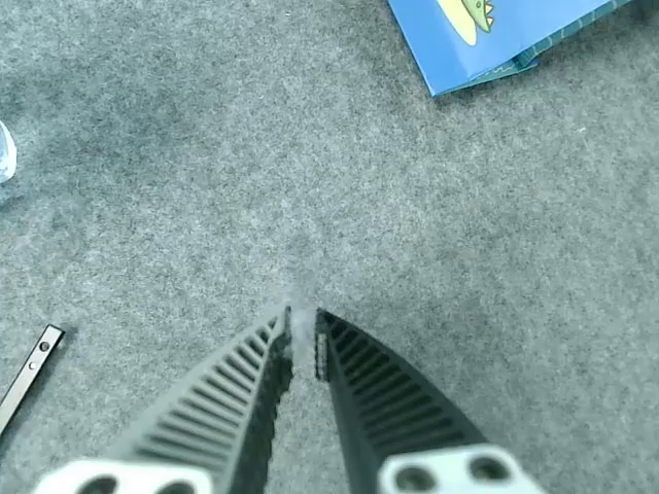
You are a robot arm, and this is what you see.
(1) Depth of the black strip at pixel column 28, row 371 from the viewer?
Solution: 196 mm
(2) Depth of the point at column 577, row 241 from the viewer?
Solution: 258 mm
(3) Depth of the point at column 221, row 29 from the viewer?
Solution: 241 mm
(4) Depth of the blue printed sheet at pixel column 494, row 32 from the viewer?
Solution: 216 mm
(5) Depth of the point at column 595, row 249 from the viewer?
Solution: 259 mm
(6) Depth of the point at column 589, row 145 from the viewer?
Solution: 268 mm
